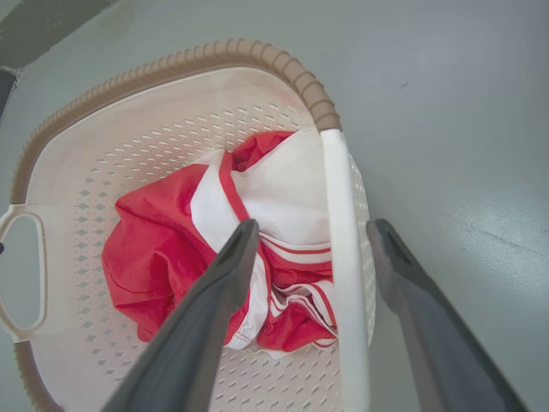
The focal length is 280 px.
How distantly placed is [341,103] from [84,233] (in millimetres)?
247

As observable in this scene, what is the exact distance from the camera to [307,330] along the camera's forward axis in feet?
0.65

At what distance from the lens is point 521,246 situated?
178 millimetres

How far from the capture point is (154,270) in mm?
215

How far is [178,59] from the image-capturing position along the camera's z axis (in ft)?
0.46

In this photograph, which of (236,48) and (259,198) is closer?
(236,48)

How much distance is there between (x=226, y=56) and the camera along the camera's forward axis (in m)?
0.13

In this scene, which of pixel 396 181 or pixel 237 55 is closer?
pixel 237 55

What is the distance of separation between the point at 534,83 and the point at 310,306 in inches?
8.92

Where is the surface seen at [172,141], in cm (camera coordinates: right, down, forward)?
(-7.5, -4.8, 21.2)

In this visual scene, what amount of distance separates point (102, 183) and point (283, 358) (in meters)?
0.20

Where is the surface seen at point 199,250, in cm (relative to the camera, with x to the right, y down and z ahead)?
(-5.5, 3.3, 21.5)

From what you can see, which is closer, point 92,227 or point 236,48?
point 236,48

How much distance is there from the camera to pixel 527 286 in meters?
0.17

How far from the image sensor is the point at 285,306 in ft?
0.66

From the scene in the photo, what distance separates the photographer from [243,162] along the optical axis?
8.32 inches

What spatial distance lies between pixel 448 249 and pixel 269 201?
14.5 centimetres

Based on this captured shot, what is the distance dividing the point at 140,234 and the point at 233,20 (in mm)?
238

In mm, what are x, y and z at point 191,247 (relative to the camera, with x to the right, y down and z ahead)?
(-62, 31, 217)

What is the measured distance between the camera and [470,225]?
0.647ft

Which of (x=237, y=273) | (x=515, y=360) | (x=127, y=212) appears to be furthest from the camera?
(x=127, y=212)

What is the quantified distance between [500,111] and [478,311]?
150 millimetres

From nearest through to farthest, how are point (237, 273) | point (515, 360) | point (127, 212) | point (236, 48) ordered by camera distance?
1. point (237, 273)
2. point (236, 48)
3. point (515, 360)
4. point (127, 212)
